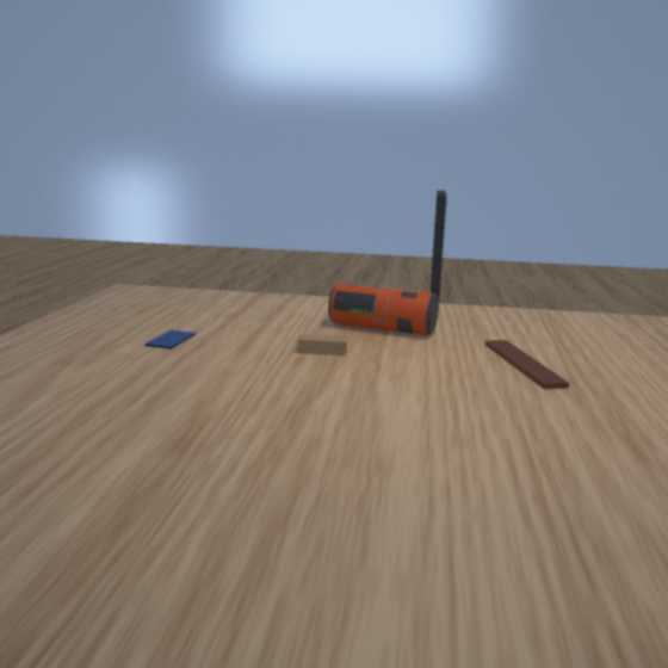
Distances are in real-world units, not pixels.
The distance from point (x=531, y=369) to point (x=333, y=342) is 215 millimetres.
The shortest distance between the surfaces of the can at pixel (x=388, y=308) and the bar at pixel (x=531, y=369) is 66 millimetres.
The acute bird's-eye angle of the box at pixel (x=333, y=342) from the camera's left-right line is 5 deg.
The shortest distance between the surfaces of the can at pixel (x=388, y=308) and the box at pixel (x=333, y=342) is 79 millimetres.
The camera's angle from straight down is 74 deg.
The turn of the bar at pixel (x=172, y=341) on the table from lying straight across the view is 76 deg.
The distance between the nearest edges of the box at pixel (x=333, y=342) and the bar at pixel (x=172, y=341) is 134 millimetres.
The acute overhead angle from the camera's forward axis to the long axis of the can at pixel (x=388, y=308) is 69 deg.
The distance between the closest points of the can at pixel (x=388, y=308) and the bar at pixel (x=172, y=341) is 169 millimetres.
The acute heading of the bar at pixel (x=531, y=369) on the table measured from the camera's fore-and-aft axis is 11 deg.
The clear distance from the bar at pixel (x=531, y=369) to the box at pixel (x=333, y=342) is 169 millimetres.
